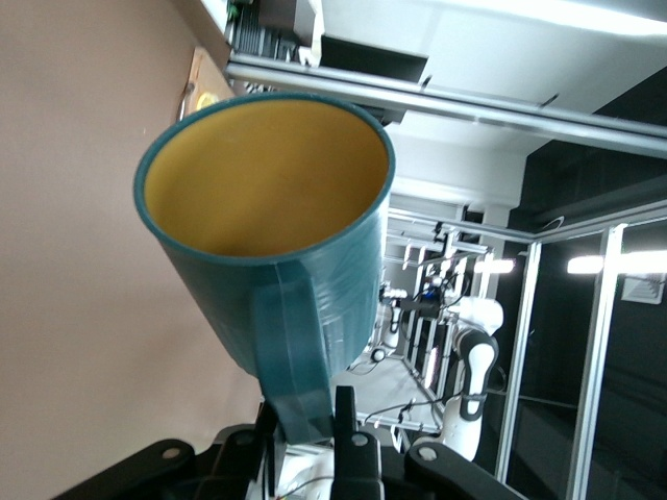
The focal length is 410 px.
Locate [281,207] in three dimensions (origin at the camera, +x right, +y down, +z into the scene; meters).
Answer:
(-0.024, -0.020, 0.177)

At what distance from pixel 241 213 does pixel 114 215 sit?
0.413 m

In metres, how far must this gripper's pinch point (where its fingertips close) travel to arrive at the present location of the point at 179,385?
0.772

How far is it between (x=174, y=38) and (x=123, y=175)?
0.738 feet

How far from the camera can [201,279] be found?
10.9cm

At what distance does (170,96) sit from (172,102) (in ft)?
0.037

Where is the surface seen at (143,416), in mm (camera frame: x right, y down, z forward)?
(-331, 277, 685)

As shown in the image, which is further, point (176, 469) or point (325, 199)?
point (325, 199)

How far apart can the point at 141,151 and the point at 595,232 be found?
1.532 metres

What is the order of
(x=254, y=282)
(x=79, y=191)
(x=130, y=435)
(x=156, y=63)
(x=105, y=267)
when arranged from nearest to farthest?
(x=254, y=282), (x=79, y=191), (x=105, y=267), (x=156, y=63), (x=130, y=435)

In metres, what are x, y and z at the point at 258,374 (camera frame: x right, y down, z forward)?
(-0.020, 0.031, 0.103)

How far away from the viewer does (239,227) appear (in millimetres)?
173

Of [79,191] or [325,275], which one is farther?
[79,191]

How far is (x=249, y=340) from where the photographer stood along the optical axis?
125 millimetres

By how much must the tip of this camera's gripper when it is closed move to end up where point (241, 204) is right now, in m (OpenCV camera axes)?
(-0.030, -0.083, 0.005)

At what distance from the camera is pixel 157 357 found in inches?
27.85

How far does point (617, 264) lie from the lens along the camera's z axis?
1.304 m

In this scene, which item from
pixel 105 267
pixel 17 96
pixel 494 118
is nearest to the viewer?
pixel 17 96

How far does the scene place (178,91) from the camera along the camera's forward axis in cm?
61.8

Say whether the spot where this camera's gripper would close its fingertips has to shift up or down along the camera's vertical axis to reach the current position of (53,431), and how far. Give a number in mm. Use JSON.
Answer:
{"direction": "down", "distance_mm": 142}

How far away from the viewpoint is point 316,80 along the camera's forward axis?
2.567ft

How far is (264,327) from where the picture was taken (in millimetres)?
101

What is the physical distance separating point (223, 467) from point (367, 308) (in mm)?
63

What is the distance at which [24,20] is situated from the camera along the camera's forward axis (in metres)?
0.338

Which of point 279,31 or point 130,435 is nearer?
point 130,435

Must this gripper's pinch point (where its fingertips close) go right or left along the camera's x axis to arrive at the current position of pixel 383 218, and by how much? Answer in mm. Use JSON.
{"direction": "right", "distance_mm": 24}

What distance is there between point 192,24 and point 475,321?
0.973 meters
